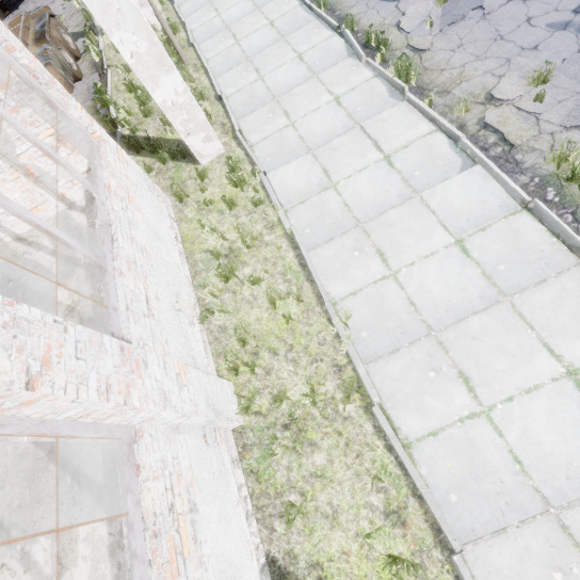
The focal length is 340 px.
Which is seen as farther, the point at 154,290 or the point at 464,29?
the point at 464,29

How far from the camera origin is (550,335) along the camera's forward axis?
418cm

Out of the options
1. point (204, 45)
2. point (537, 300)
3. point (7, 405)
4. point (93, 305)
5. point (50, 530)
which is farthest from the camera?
point (204, 45)

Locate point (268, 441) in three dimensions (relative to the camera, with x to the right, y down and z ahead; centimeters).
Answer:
(-30, 199, 461)

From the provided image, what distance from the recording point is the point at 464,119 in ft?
18.7

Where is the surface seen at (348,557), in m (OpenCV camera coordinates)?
(0.62, 2.89, 3.92)

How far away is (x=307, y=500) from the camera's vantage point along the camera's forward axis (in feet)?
13.9

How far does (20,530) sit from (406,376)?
4.77 metres

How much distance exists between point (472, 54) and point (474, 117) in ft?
5.25

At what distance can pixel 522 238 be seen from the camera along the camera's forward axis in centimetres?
469

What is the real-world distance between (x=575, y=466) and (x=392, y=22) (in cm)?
842

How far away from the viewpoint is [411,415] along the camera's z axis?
4265 mm

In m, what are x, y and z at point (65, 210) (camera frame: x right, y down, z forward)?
(-4.11, -1.45, 5.98)

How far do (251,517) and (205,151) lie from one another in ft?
21.0

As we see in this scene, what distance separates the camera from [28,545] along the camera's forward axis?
3.73m

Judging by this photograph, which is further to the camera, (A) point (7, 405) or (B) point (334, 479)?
(B) point (334, 479)

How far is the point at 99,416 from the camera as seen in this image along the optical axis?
2701mm

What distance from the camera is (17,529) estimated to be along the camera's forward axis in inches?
151

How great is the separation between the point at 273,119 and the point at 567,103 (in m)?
5.03

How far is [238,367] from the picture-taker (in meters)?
5.08

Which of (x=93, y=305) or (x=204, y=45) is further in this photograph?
(x=204, y=45)

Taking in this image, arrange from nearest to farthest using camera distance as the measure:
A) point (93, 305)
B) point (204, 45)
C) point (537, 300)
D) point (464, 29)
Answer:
point (537, 300) < point (93, 305) < point (464, 29) < point (204, 45)

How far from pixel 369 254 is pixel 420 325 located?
1.30 metres
